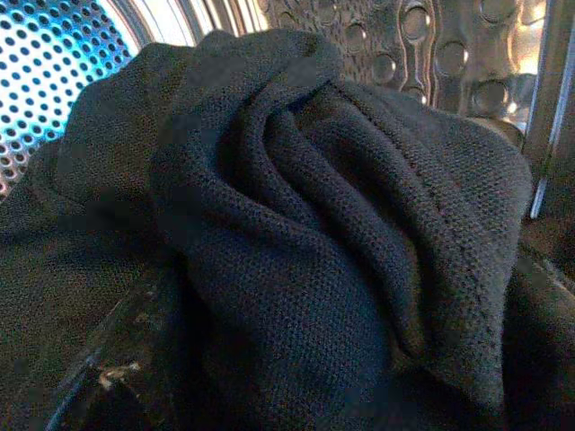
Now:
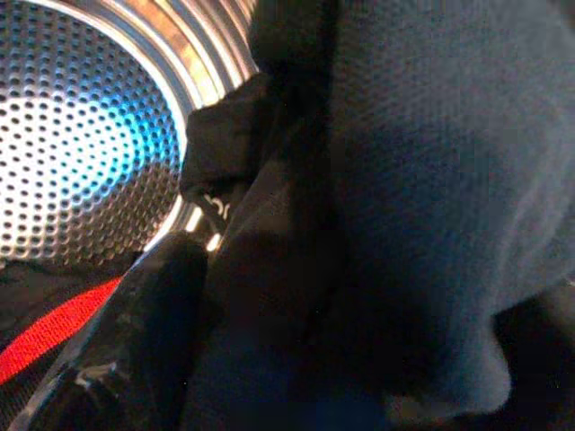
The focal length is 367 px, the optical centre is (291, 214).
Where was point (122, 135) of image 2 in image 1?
[59, 51]
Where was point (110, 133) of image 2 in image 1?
[44, 52]
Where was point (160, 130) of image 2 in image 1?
[100, 37]
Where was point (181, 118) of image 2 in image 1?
[119, 15]
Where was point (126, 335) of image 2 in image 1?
on the gripper
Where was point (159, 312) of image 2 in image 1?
on the gripper
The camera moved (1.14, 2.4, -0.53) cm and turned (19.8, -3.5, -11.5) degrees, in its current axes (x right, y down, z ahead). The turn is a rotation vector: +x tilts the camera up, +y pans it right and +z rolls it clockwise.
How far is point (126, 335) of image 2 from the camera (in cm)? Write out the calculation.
Same point in image 1: it moves with the camera, so can't triangulate
Depth ≈ 6.1 cm
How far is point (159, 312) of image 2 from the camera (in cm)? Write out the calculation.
Same point in image 1: it moves with the camera, so can't triangulate
Depth ≈ 6.8 cm
